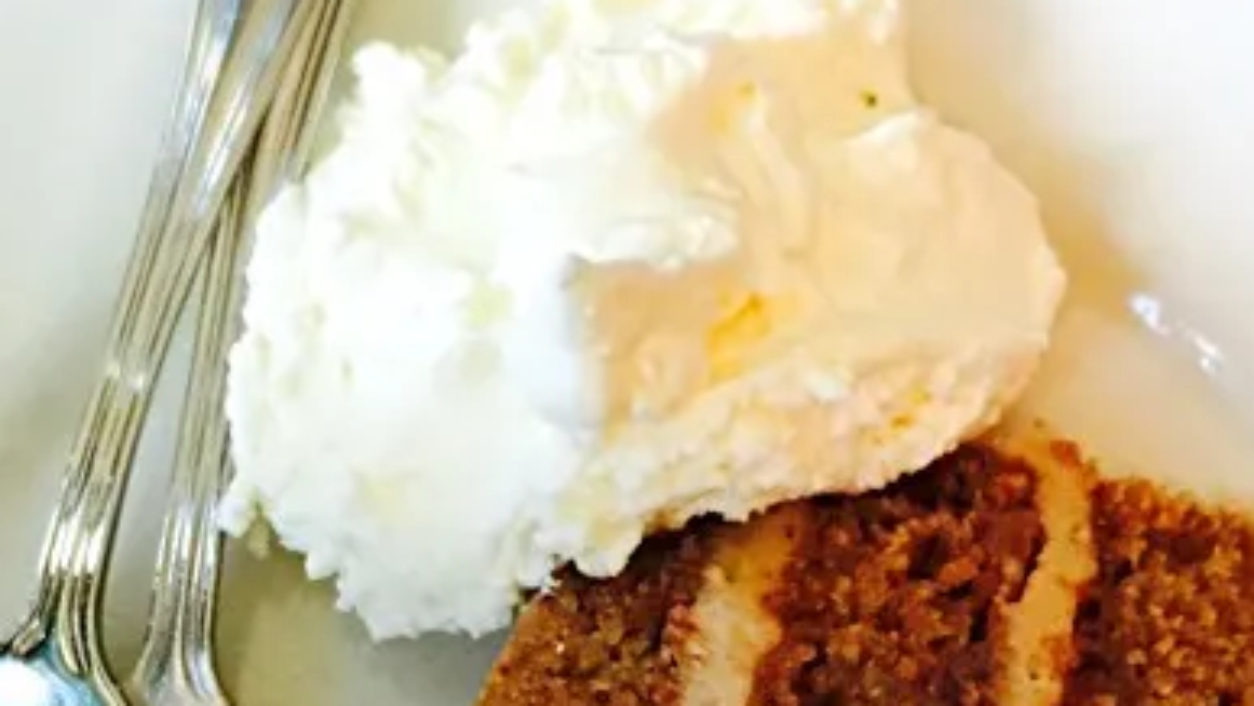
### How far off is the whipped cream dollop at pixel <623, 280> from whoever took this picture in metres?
0.298 m.

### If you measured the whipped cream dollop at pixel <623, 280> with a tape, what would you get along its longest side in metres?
0.076 m.

